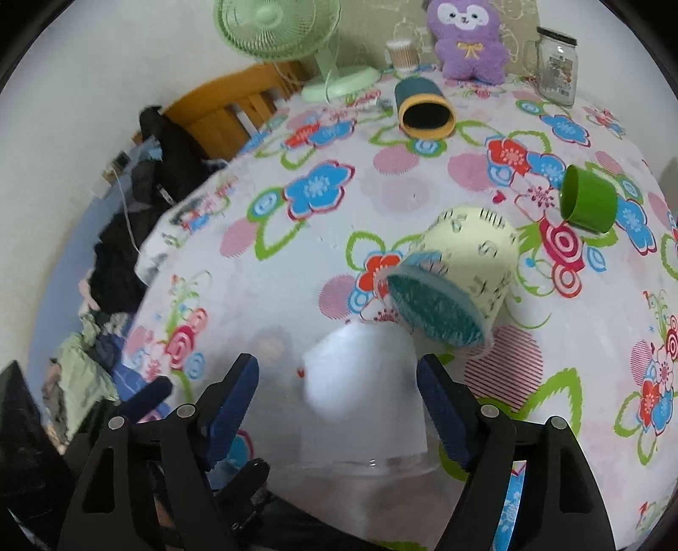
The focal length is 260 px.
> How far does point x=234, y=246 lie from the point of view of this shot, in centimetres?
28.2
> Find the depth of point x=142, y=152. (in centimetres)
75.0
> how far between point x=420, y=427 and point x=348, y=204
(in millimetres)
207
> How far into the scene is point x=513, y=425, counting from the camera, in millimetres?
60
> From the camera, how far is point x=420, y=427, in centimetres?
11.2
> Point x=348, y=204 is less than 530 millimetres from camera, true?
yes
